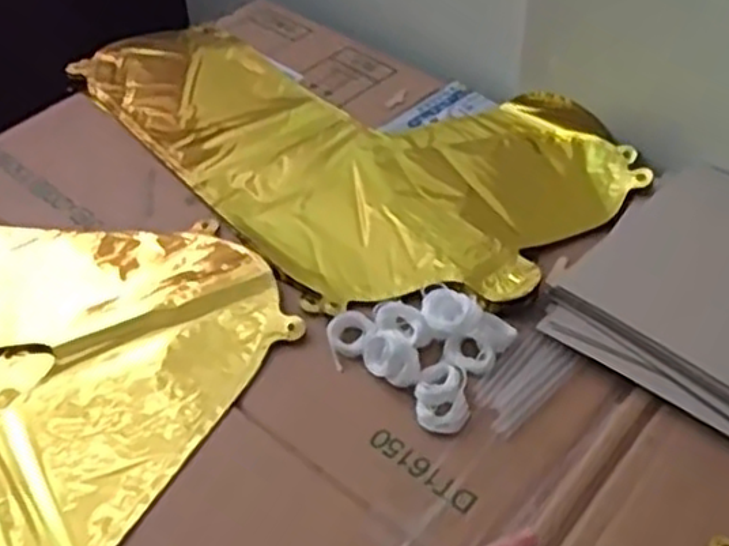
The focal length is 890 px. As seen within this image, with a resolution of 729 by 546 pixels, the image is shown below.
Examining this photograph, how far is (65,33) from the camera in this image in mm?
1137

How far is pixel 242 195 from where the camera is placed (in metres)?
0.61

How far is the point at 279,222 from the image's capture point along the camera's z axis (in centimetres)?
58.6

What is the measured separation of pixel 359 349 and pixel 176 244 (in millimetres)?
146

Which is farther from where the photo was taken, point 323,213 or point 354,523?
point 323,213

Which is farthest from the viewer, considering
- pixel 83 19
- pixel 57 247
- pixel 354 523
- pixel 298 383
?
pixel 83 19

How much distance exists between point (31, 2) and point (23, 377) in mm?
706

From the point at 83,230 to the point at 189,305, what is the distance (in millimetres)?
107

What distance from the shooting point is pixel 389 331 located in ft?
1.62

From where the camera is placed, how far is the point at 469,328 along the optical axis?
1.631ft

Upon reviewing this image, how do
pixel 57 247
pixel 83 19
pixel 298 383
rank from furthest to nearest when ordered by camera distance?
pixel 83 19 > pixel 57 247 > pixel 298 383

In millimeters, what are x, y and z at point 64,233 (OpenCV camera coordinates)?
(-191, -25, 577)

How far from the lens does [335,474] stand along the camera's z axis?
1.485 ft

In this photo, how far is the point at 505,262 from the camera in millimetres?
543

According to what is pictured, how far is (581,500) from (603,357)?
0.303 ft

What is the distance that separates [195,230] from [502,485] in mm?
257

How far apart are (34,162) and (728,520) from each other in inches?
19.36

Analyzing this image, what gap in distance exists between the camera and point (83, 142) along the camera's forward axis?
2.129ft

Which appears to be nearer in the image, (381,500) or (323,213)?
(381,500)

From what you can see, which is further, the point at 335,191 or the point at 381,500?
the point at 335,191

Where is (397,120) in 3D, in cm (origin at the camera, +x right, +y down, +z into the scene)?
(2.5, -11.5, 66.8)

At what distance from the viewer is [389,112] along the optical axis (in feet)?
2.21

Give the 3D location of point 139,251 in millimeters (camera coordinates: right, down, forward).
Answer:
(-139, -14, 558)
